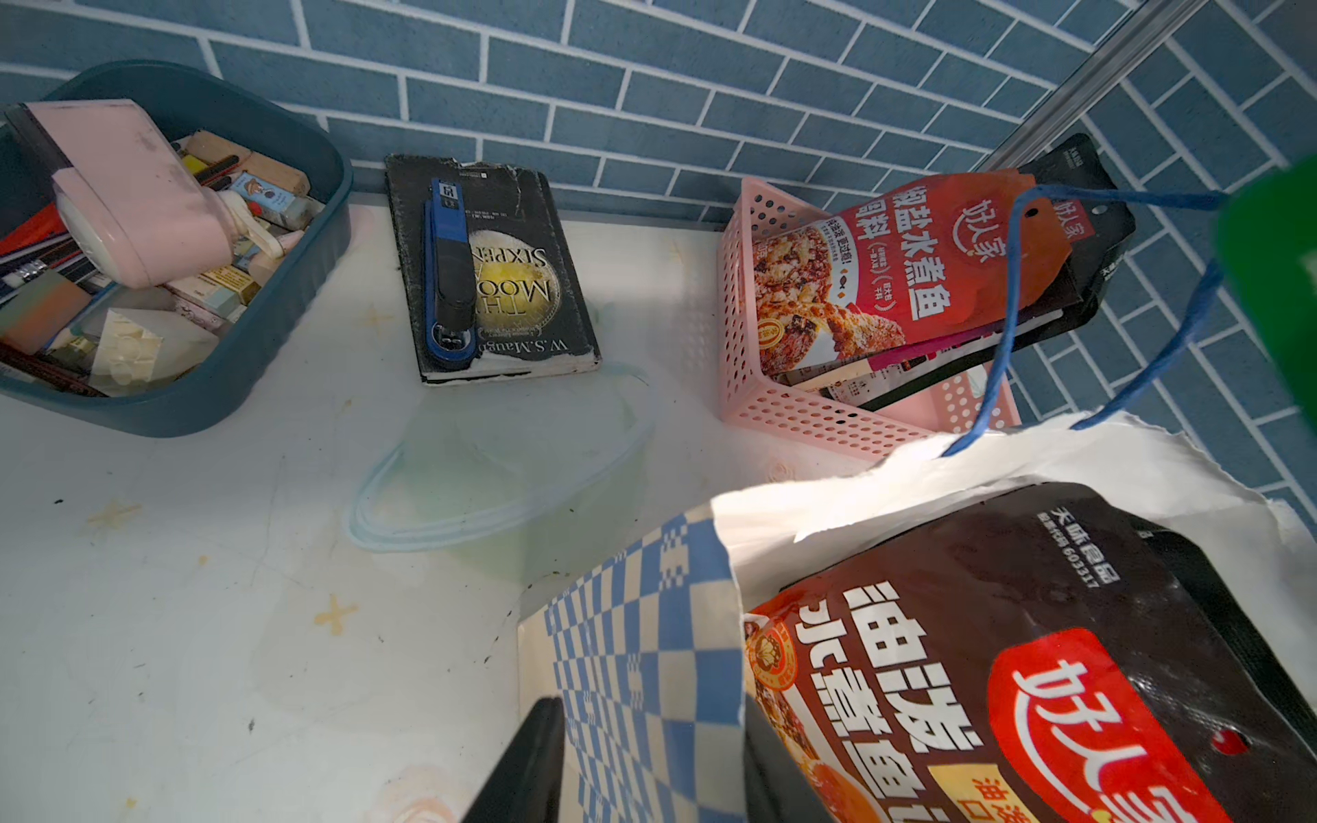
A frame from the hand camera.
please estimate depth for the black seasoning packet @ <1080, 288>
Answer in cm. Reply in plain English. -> The black seasoning packet @ <1080, 288> sits about 33.8 centimeters away.
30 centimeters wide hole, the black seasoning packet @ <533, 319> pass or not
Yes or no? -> Yes
